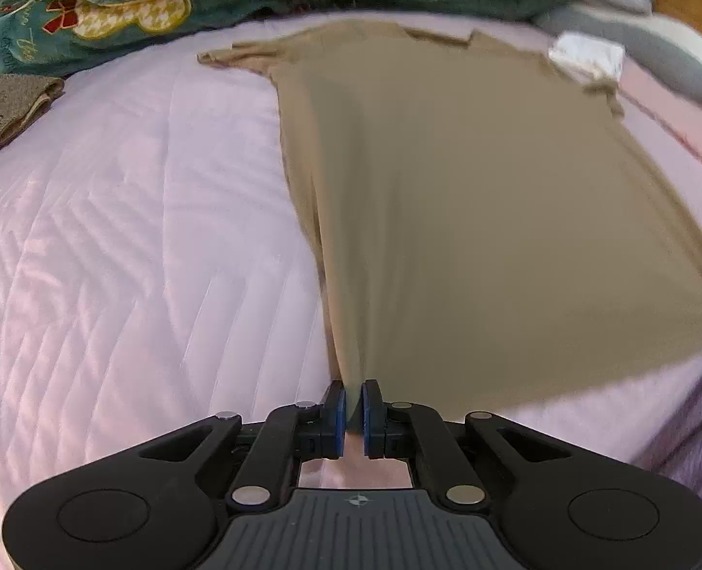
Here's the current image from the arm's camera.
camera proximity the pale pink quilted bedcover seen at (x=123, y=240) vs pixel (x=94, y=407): pixel (x=94, y=407)
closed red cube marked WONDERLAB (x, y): not visible
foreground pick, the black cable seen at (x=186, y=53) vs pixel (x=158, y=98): not in the image
